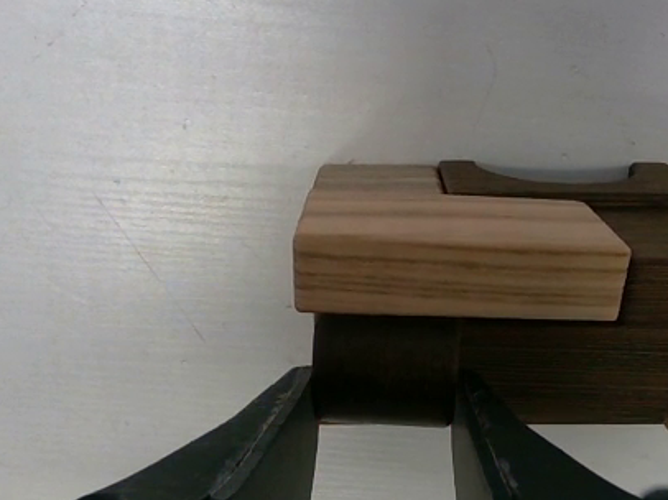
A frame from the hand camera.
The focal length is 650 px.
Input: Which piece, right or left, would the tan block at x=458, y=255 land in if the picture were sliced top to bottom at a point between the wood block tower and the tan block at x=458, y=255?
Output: left
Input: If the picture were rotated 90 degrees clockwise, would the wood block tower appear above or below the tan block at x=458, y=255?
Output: below
